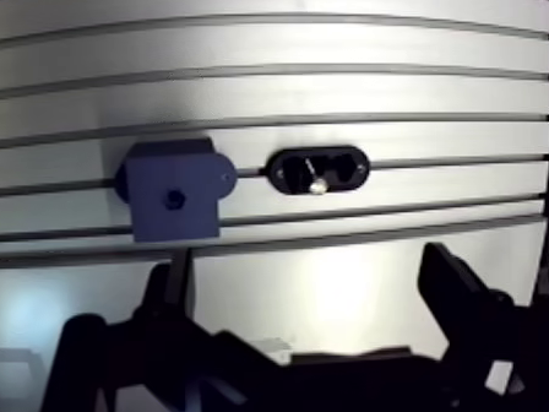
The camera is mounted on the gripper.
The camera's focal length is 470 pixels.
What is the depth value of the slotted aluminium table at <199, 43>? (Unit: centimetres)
That's 41.6 centimetres.
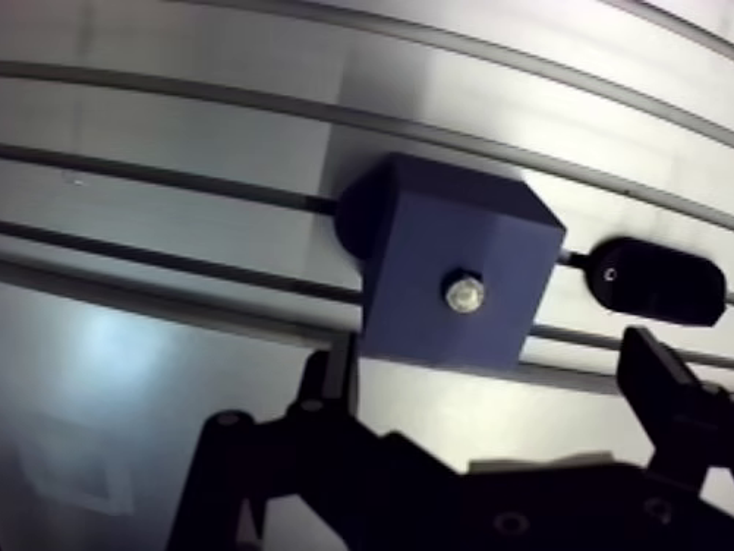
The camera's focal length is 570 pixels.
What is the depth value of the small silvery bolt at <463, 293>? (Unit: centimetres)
That's 24.0 centimetres.
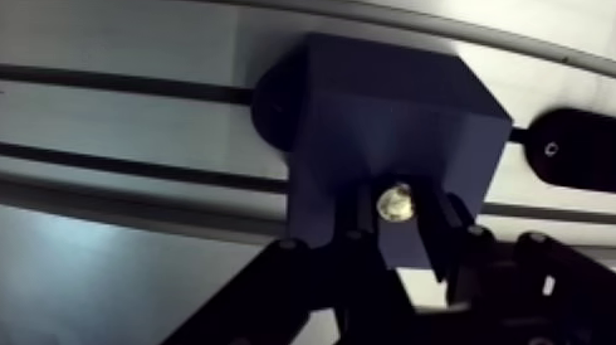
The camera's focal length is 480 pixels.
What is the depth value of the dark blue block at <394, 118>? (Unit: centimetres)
That's 16.3 centimetres.
